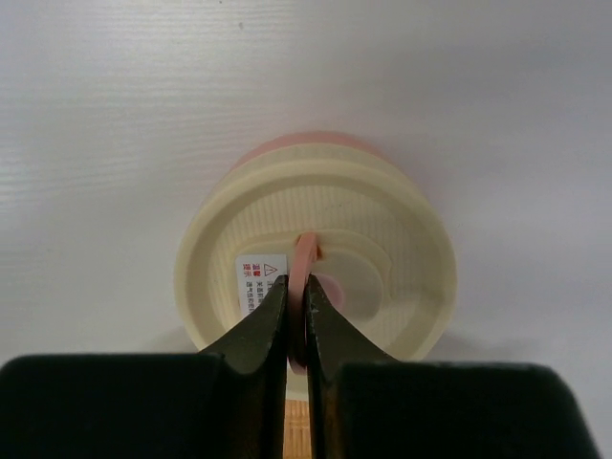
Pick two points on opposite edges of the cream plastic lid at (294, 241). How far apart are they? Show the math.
Real span ≈ 9.9 cm
Opposite edges: (185, 236), (451, 250)
Span in the image = √((451 − 185)² + (250 − 236)²) = 266 px
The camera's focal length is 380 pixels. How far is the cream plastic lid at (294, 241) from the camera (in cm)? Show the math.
Depth = focal length × real span / span in the image = 380 × 9.9 / 266 = 14.1 cm
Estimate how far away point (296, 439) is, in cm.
25.3
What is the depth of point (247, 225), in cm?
13.8
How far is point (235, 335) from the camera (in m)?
0.089
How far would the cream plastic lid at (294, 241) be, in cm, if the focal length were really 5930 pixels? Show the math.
Depth = focal length × real span / span in the image = 5930 × 9.9 / 266 = 220.7 cm
